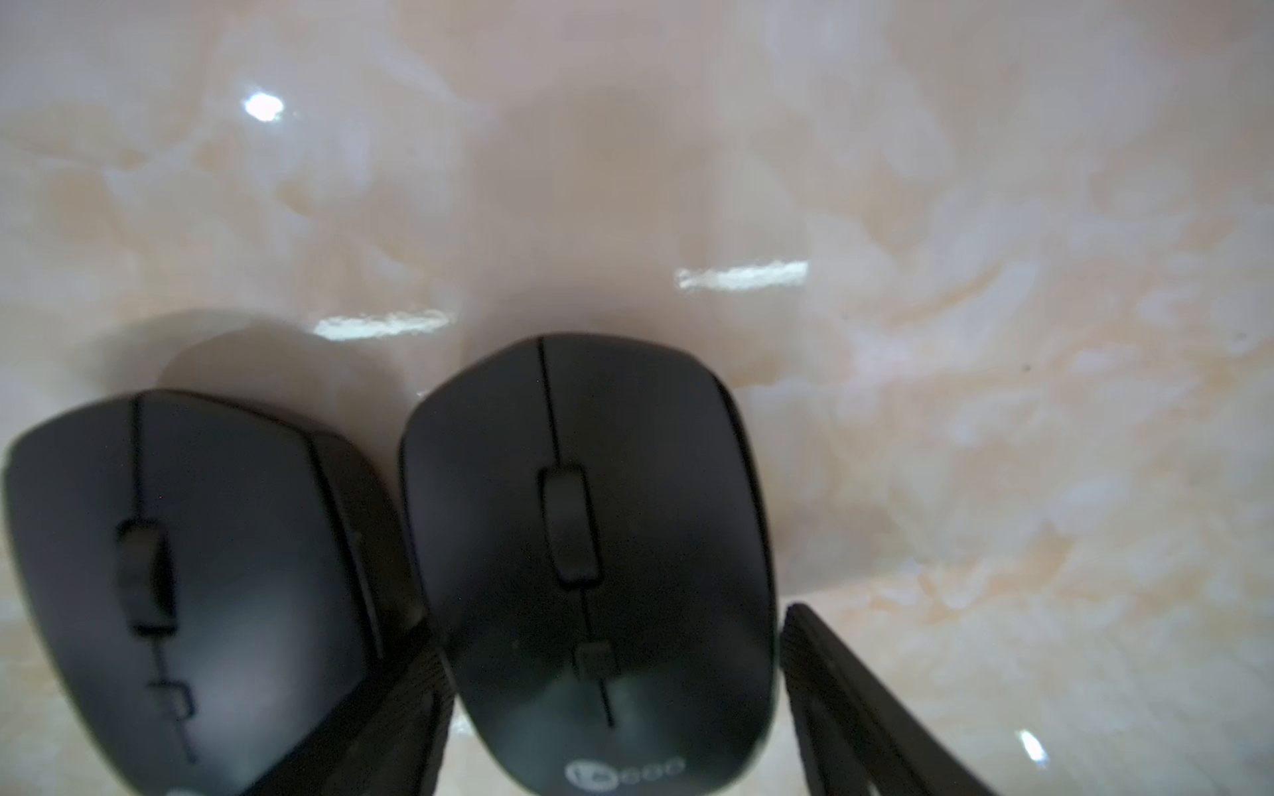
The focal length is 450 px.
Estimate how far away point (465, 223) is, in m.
0.067
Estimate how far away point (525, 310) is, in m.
0.073
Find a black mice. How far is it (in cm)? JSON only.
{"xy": [586, 518], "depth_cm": 6.2}
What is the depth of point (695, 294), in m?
0.072
